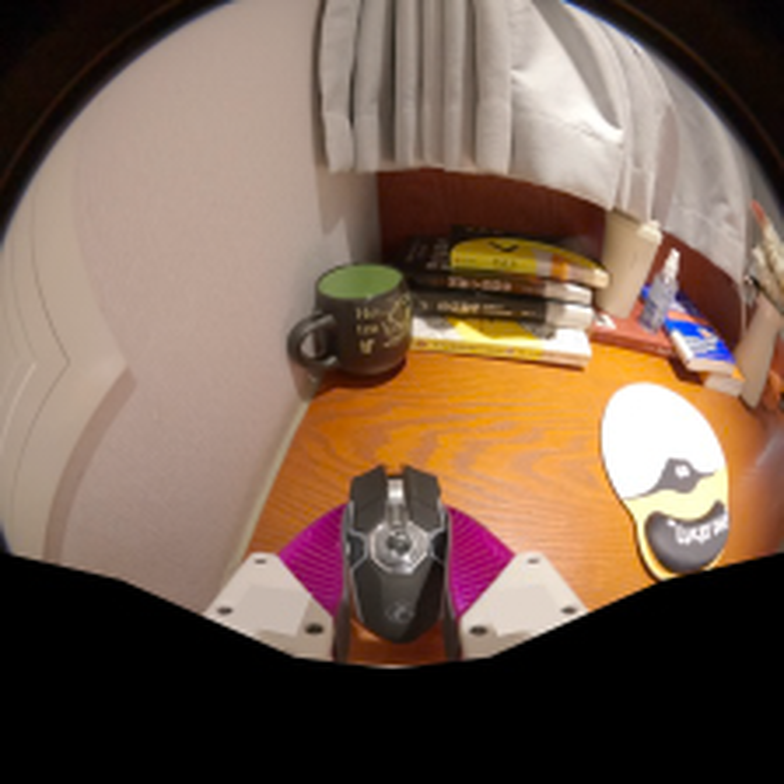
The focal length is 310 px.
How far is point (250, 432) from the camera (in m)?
0.21
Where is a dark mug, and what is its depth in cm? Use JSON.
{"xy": [362, 323], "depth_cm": 25.0}
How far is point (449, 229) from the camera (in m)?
0.44
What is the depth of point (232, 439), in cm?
19.0
